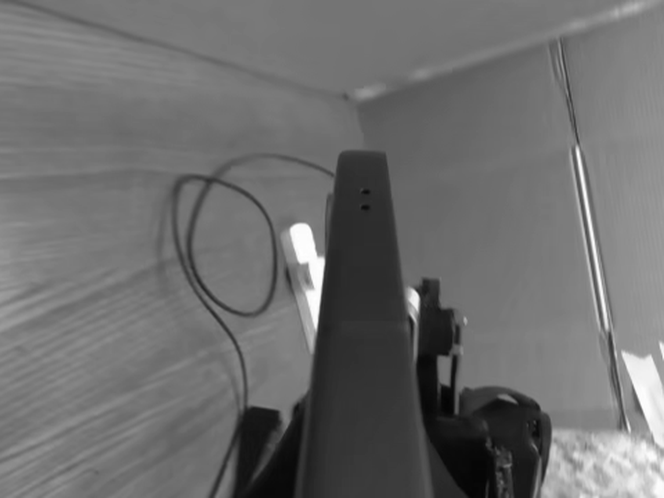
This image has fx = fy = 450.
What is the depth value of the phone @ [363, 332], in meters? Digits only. 0.077
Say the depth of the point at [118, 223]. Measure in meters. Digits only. 0.483
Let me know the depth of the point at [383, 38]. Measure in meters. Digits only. 0.695
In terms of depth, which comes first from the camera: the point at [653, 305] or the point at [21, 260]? point at [21, 260]
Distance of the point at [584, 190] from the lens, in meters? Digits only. 0.847
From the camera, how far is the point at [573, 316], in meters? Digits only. 0.893
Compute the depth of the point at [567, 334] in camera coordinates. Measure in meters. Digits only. 0.904
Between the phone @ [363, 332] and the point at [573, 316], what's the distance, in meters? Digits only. 0.963
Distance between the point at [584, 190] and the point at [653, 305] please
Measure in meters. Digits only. 0.259
